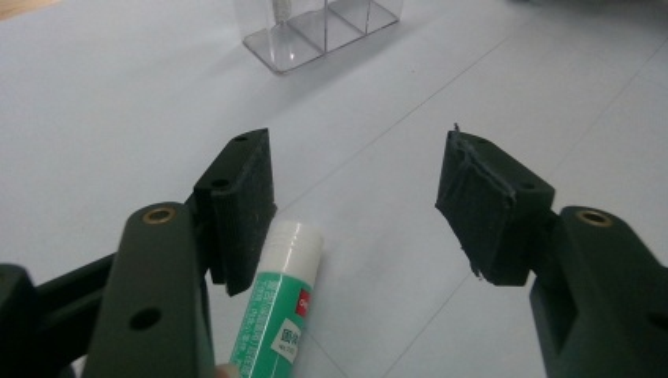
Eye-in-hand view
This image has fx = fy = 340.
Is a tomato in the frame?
nope
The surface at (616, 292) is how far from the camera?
It's 0.056 m away.
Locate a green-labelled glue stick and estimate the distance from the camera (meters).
(281, 307), 0.136 m
